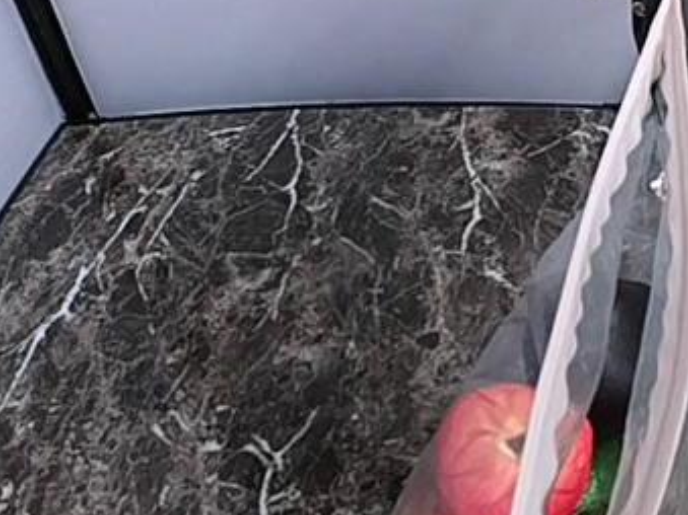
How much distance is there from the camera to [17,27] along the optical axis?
2.415 ft

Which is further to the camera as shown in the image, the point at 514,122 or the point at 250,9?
the point at 250,9

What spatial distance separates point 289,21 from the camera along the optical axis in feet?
2.404

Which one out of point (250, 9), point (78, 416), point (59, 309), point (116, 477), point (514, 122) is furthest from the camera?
point (250, 9)

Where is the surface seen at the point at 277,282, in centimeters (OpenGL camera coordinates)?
(-5.3, -2.0, -55.3)

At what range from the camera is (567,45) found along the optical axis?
68.8cm

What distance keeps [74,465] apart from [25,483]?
1.69 inches

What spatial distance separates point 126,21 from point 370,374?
53.7cm

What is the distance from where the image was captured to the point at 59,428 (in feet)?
1.592

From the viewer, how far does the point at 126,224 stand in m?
0.638

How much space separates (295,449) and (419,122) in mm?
361

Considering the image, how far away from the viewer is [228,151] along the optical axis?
0.690 meters

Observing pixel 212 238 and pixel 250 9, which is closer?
pixel 212 238

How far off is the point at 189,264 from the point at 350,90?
1.029 feet

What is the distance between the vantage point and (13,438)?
1.595ft

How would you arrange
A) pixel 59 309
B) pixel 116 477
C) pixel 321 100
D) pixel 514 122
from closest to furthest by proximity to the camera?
pixel 116 477
pixel 59 309
pixel 514 122
pixel 321 100

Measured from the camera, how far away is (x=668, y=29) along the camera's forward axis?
181 mm

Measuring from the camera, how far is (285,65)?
77.6 centimetres

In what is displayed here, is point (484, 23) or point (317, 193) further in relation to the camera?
point (484, 23)

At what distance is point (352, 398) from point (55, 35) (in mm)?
600

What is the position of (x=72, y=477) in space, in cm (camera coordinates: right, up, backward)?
(-19.6, -15.4, -45.4)

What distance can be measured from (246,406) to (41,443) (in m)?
0.165

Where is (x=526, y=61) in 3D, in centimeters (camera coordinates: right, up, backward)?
(19.4, 21.2, -71.1)
